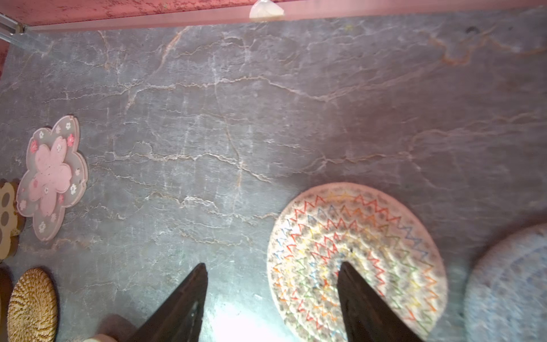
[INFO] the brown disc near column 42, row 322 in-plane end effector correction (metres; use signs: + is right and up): -0.268, -0.170
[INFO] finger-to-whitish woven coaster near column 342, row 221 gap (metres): 0.062
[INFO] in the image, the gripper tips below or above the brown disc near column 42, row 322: above
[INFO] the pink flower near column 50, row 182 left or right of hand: left
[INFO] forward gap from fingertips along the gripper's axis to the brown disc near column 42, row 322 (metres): 0.066
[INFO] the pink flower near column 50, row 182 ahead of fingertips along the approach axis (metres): 0.166
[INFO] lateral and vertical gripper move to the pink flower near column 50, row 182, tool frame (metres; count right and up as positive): -0.297, -0.049
